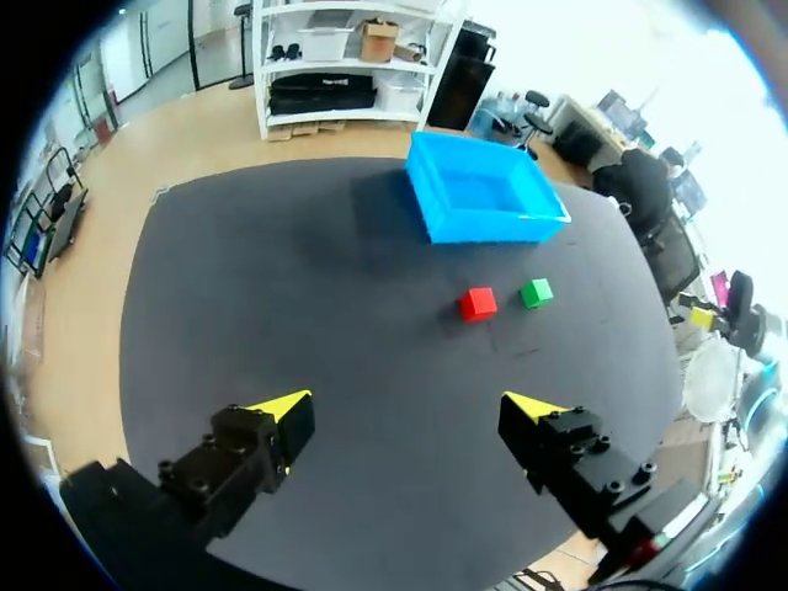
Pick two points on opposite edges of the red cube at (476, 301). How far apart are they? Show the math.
Real size ≈ 3.7 cm
Edges: (472, 288), (482, 318)
Size in pixels = √((482 - 472)² + (318 - 288)²) = 32 px
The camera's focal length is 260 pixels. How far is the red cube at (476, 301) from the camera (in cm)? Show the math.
Distance = focal length × real size / size in pixels = 260 × 3.7 / 32 = 30.1 cm
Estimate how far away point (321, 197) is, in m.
0.327
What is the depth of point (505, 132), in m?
1.575
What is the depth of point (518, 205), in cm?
41.1
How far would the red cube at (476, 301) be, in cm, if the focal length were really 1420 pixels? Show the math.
Distance = focal length × real size / size in pixels = 1420 × 3.7 / 32 = 164.2 cm
